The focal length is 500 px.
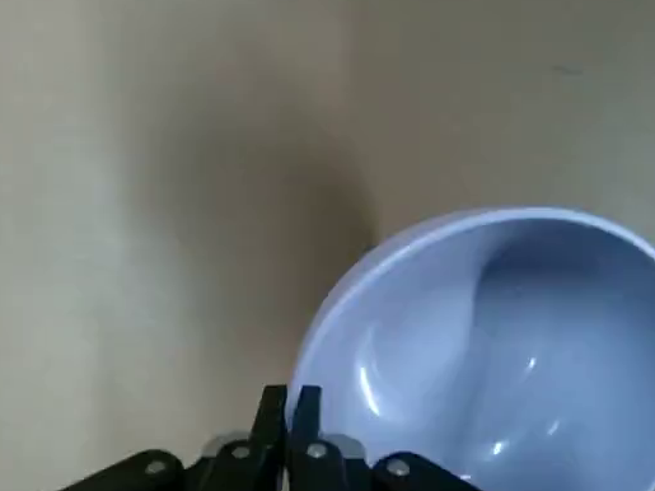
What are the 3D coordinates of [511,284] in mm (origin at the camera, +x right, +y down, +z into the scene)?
(64, 14, 172)

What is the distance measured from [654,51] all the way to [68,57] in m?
0.27

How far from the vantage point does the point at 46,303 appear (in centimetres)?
24.1

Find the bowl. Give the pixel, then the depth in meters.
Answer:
[509, 361], 0.185 meters

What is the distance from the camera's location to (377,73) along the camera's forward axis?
229 millimetres

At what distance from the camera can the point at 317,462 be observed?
10.3 centimetres

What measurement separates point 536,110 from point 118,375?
250 mm

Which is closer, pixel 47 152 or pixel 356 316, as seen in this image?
pixel 356 316

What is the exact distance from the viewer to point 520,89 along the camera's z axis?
238 millimetres

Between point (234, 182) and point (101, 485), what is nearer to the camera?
point (101, 485)

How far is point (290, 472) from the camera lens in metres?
0.11

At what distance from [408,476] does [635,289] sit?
0.10 m

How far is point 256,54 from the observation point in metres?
0.22

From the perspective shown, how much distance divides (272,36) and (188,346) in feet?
0.51

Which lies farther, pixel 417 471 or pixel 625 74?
pixel 625 74

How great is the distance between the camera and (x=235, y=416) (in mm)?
266

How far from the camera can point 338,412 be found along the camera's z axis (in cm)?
17.2

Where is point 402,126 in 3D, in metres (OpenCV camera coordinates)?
(0.036, -0.057, 0.237)
